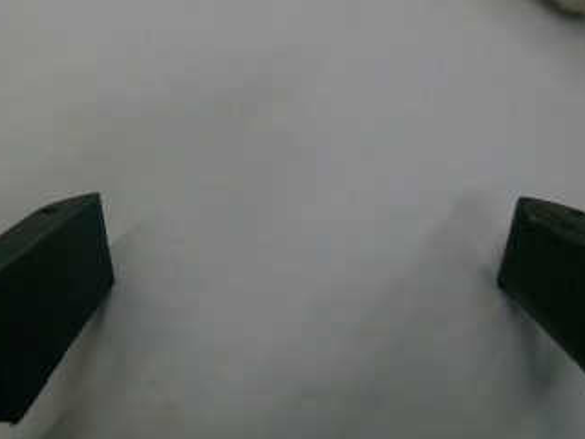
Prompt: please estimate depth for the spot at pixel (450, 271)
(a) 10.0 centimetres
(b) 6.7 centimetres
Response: (a)

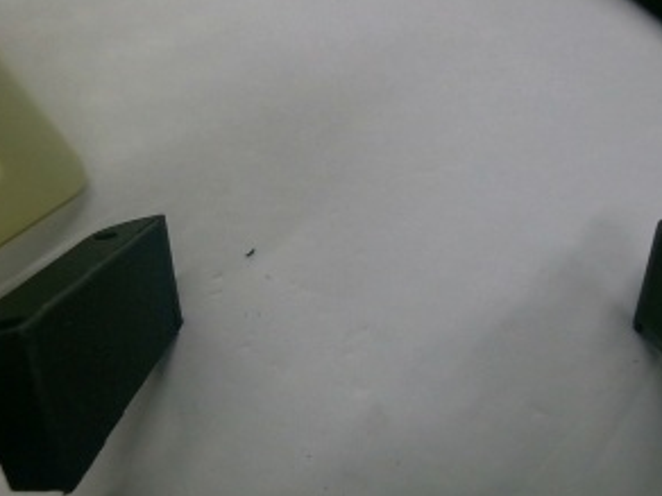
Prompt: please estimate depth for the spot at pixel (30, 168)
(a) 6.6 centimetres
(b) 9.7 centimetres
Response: (b)

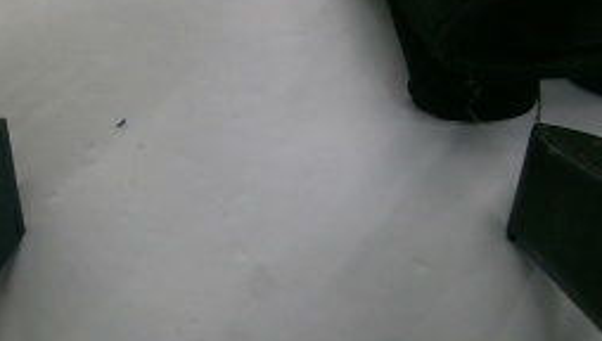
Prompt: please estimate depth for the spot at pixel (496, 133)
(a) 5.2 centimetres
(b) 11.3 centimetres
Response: (b)

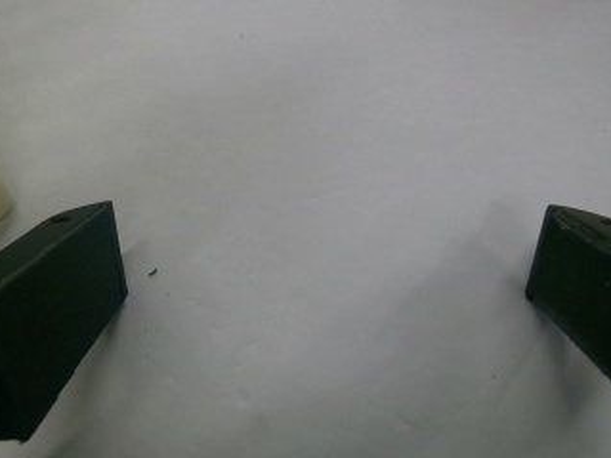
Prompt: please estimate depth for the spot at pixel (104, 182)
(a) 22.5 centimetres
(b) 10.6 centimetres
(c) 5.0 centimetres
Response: (b)

